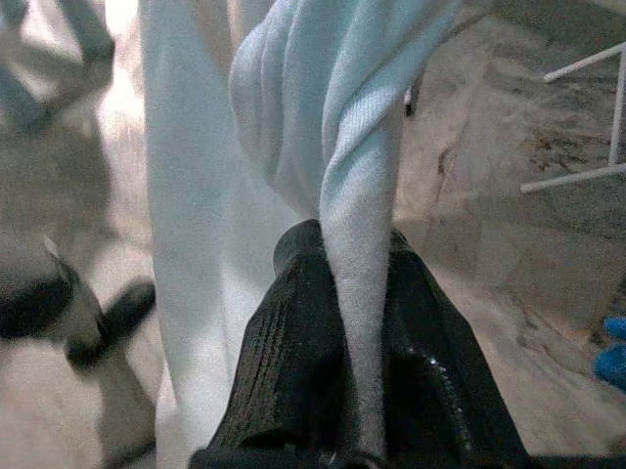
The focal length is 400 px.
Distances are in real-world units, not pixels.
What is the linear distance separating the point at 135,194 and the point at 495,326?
82.3cm

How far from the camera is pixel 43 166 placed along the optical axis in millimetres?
871

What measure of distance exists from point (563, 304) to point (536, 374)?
6.96 inches

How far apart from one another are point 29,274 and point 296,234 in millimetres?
420

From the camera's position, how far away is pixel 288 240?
0.078 metres

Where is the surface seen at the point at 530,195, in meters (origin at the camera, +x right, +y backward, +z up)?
(0.530, -0.964, 0.081)

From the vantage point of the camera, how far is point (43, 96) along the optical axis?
3.041 feet

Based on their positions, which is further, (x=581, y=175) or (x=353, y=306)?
(x=581, y=175)

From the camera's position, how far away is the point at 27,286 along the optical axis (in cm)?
38.6

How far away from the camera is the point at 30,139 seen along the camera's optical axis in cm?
88.9

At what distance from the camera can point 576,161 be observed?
1.020m

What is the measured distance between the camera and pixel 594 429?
789 mm

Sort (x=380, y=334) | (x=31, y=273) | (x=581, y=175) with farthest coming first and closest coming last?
1. (x=581, y=175)
2. (x=31, y=273)
3. (x=380, y=334)

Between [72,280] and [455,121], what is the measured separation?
0.920 meters

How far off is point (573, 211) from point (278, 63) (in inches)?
42.91

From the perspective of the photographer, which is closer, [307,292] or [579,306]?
[307,292]

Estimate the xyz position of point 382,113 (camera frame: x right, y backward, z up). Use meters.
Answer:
(0.011, -0.061, 0.018)

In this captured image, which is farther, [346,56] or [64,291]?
[64,291]

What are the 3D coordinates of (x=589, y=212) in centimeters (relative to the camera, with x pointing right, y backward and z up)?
(67.5, -96.8, 4.0)

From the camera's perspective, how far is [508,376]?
804 millimetres

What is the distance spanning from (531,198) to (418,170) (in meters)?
0.286

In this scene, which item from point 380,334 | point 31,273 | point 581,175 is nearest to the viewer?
point 380,334

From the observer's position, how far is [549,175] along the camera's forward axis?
99.2 cm
